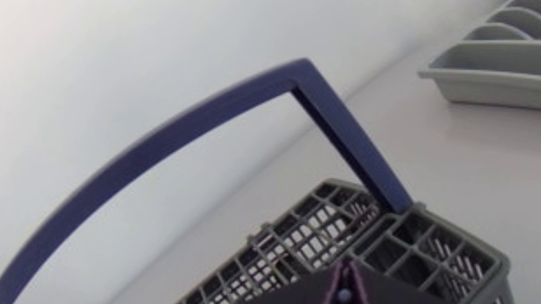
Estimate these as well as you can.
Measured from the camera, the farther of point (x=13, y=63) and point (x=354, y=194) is point (x=13, y=63).
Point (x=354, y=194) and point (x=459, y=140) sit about 257 mm from each other.
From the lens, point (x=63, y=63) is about 561 mm away.
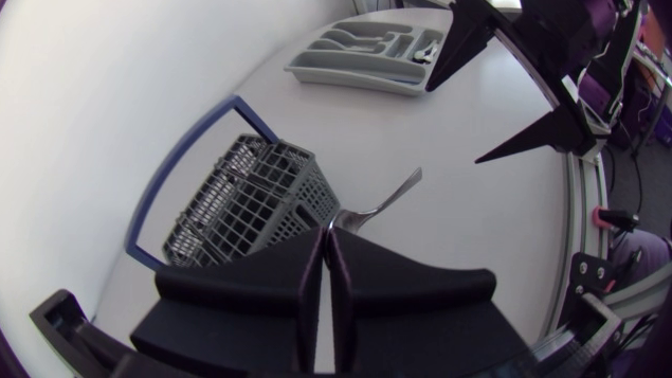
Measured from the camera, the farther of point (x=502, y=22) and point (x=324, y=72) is point (x=324, y=72).
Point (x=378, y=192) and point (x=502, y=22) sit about 282 mm from each other.
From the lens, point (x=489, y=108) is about 370 mm away.
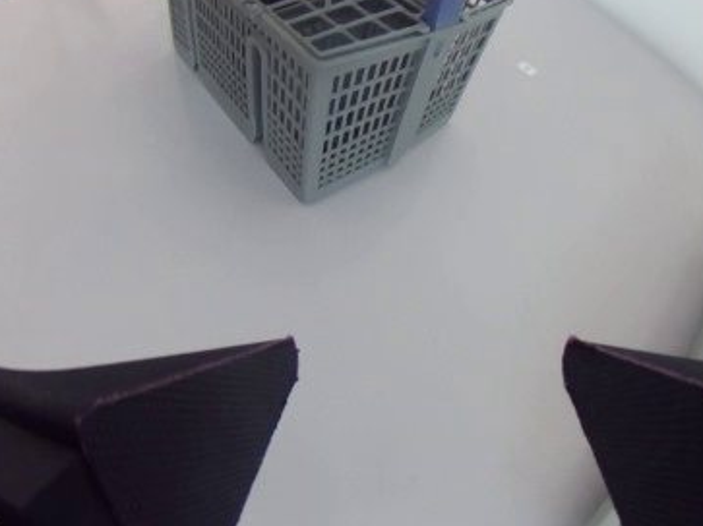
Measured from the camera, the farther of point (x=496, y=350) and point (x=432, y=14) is point (x=496, y=350).
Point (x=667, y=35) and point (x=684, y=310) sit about 429 mm from each other.
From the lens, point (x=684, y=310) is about 274 mm away.
